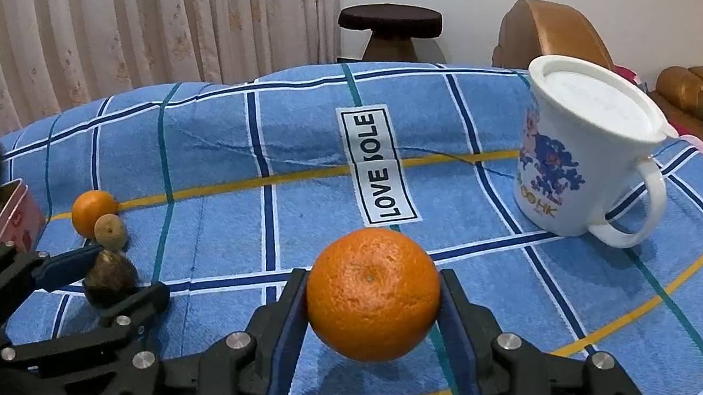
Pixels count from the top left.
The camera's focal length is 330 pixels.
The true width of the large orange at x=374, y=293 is 44 mm.
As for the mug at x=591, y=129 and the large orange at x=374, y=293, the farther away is the mug.
